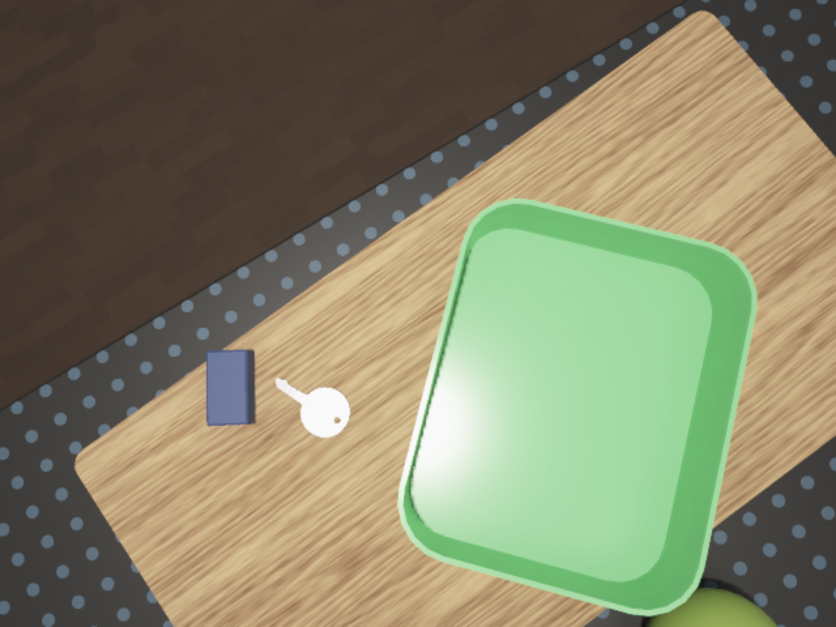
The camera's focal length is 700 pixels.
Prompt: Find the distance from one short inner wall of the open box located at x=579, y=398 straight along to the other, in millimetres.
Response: 165

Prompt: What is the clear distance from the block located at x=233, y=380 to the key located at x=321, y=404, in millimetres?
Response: 11

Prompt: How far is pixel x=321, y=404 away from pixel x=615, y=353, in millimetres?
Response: 156

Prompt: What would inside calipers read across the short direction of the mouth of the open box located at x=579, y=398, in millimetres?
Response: 133

